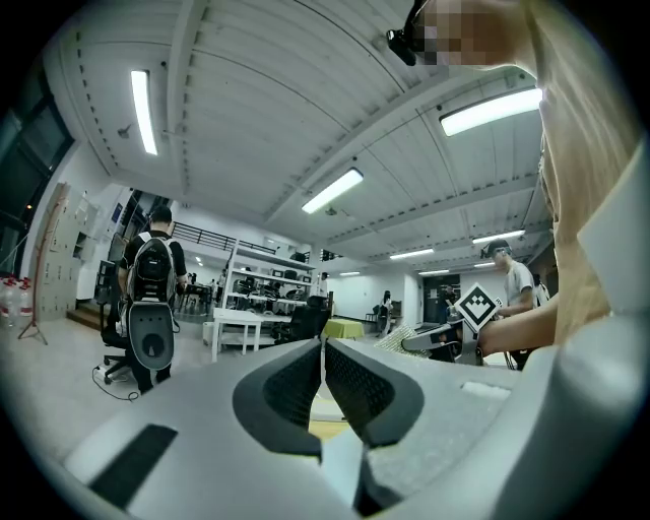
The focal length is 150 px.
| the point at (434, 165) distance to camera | 1.66 metres |
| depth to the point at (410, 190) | 2.25 metres |
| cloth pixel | (394, 340) |
